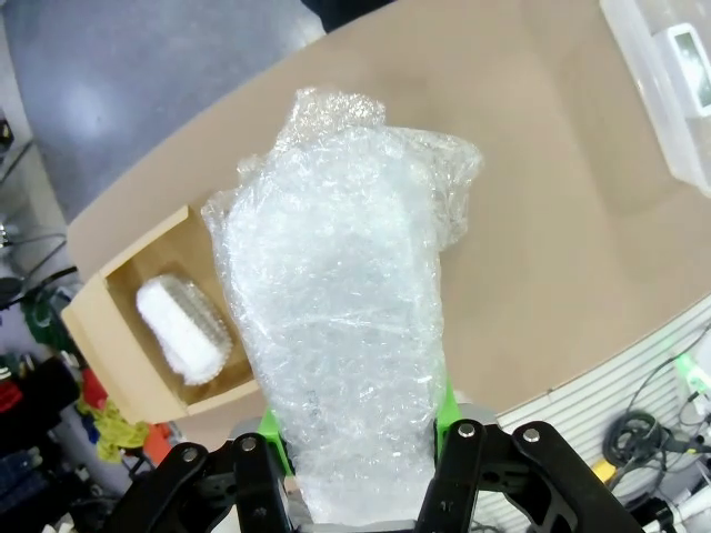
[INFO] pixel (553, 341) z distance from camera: 53.9 cm.
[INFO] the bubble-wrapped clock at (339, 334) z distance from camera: 10.1 cm.
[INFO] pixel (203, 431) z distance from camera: 63.3 cm.
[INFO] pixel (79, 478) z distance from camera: 187.6 cm.
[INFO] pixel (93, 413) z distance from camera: 143.8 cm.
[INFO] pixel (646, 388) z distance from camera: 68.9 cm.
